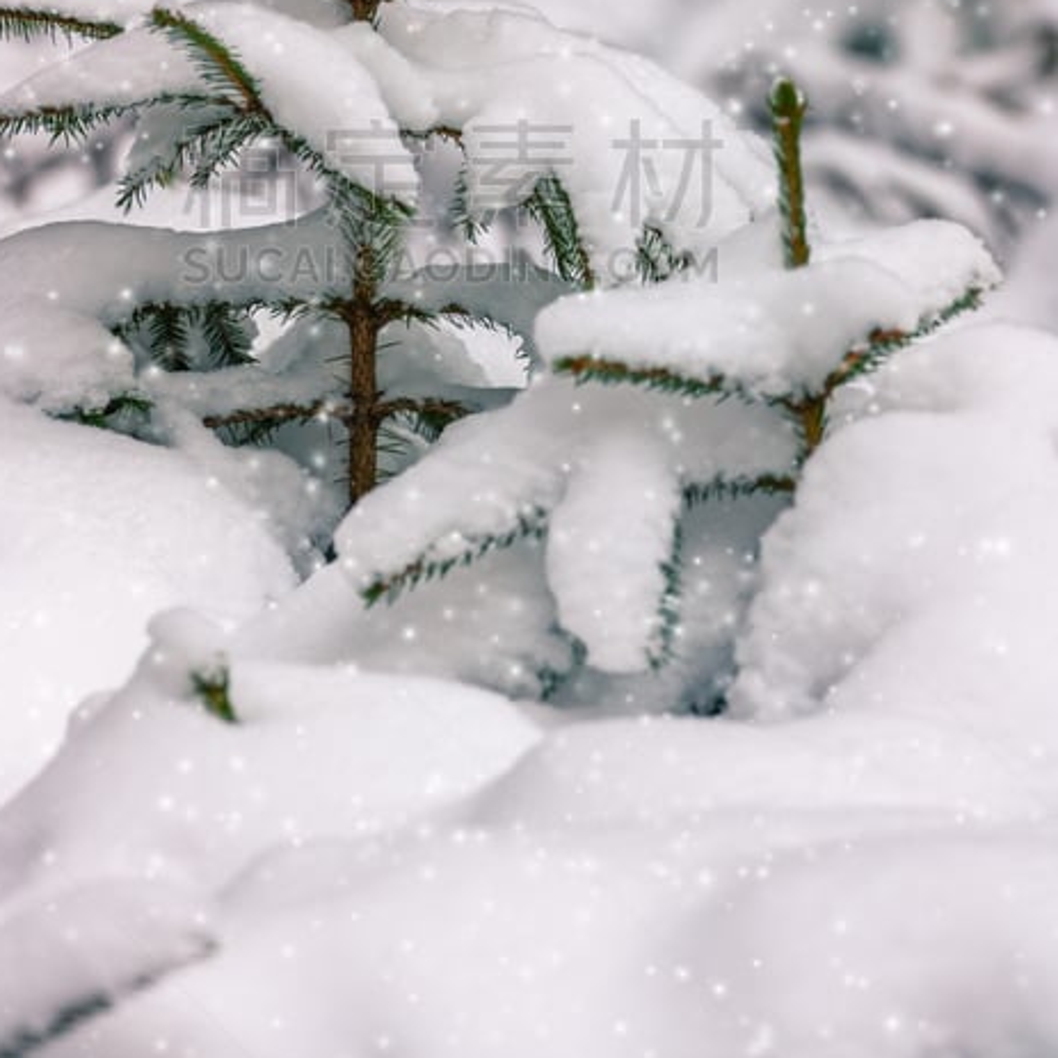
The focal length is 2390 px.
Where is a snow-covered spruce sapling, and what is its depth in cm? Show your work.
Position in the image: (670, 428)
Opposite edges: (369, 597), (949, 222)
Span in pixels = sqrt((949 - 369)^2 + (597 - 222)^2) = 691 px
Physical span ≈ 21.4 cm
Distance from the camera = focal length * physical span / span in pixels = 2390 * 21.4 / 691 = 74.0 cm
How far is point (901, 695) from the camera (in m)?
0.672
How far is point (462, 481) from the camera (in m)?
0.745
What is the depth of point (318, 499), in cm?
90.6
